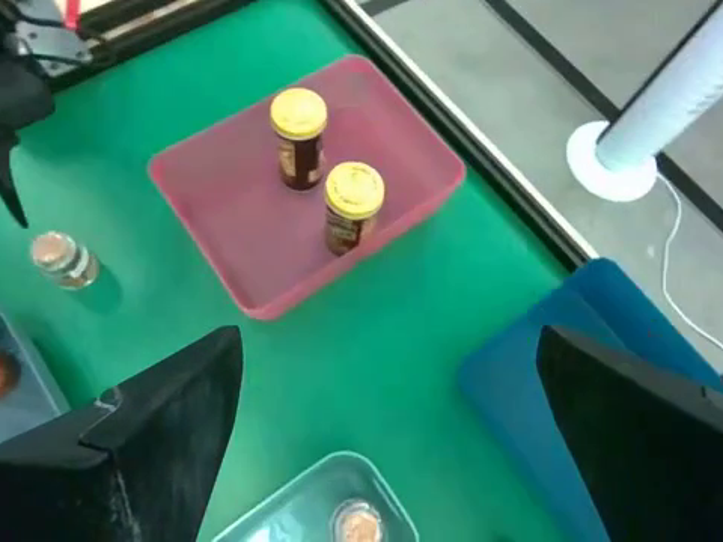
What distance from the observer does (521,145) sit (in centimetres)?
165.0

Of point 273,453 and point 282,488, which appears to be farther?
point 273,453

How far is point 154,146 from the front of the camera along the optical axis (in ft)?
1.77

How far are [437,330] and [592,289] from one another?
0.16 m

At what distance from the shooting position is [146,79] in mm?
572

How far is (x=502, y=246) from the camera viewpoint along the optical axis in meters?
0.53

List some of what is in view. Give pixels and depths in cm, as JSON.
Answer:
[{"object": "pink tray", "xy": [238, 240], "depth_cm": 50.5}, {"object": "blue tray", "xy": [517, 377], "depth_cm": 47.7}]

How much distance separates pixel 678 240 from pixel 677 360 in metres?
1.34

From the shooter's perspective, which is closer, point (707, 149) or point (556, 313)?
point (556, 313)

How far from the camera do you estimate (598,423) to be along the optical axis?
0.09m

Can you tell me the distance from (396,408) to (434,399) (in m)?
0.04

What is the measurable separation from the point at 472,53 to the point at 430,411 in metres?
1.65

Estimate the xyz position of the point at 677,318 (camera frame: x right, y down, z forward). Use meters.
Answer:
(0.943, 0.142, 1.469)

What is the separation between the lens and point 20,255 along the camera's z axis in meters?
0.48

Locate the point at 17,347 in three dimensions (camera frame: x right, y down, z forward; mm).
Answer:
(-307, 68, 431)

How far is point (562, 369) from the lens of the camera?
0.319 ft

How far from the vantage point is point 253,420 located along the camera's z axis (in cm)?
44.4

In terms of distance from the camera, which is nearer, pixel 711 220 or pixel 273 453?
pixel 273 453
